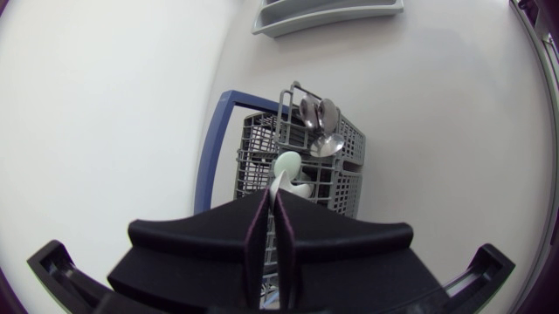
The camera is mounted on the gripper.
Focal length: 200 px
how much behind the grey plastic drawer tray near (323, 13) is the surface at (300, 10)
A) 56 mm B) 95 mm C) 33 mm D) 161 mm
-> B) 95 mm
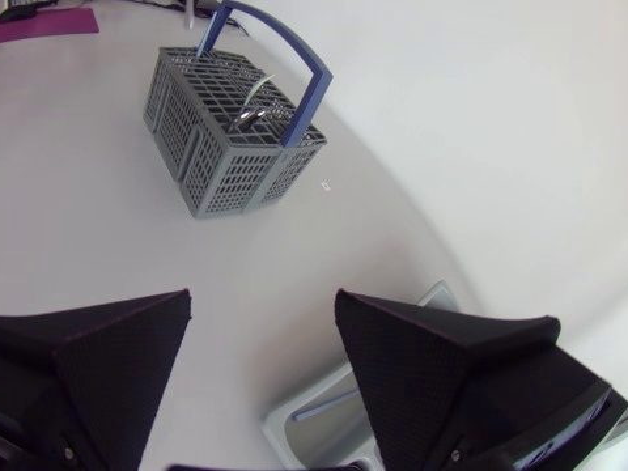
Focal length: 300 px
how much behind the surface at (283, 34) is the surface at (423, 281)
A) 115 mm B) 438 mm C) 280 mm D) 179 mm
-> C) 280 mm
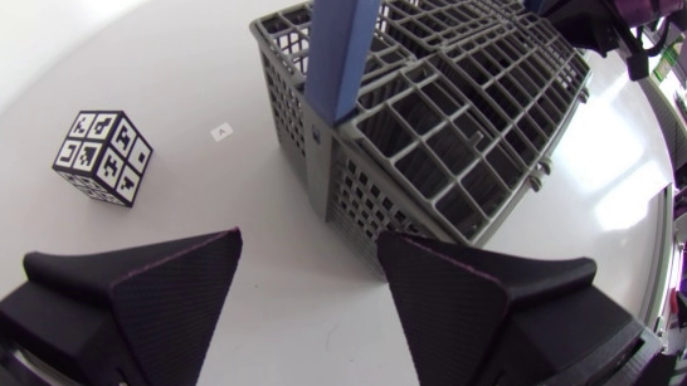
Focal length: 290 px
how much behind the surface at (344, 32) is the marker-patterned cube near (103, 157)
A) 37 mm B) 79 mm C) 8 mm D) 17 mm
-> B) 79 mm
